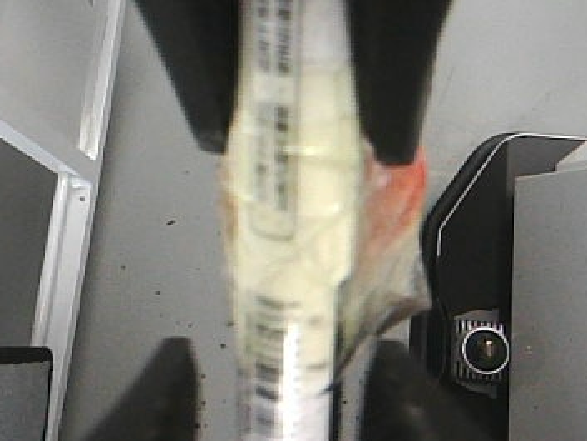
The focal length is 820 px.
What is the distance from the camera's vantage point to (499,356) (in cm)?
85.3

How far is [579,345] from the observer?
726mm

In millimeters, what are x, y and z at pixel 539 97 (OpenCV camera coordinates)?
(325, -163, 1082)

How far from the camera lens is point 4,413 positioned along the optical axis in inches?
21.28

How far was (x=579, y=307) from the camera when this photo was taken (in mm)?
731

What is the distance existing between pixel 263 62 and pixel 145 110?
1.045 m

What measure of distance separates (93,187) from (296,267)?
0.617 m

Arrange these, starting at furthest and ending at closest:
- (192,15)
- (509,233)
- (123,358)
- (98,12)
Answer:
(123,358) → (509,233) → (98,12) → (192,15)

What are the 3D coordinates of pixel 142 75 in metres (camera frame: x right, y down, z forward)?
(-0.208, -0.199, 1.115)

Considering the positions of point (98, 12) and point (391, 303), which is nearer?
point (391, 303)

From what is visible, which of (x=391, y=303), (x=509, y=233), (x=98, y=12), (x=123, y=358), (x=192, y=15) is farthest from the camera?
(x=123, y=358)

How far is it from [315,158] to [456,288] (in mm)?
852

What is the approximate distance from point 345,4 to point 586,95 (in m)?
1.075

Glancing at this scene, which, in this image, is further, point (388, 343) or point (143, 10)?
point (388, 343)

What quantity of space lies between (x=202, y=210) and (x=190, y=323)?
14.6 cm

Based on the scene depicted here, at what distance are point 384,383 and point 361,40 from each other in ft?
0.138

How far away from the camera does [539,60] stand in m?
1.091

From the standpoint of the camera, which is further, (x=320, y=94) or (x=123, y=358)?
(x=123, y=358)

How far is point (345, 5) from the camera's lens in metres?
0.084

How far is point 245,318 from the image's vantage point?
0.107m

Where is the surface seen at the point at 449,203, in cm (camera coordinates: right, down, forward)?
(18.7, -2.0, 98.5)

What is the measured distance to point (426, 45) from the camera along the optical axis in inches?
3.26

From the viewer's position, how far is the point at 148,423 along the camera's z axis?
0.291ft
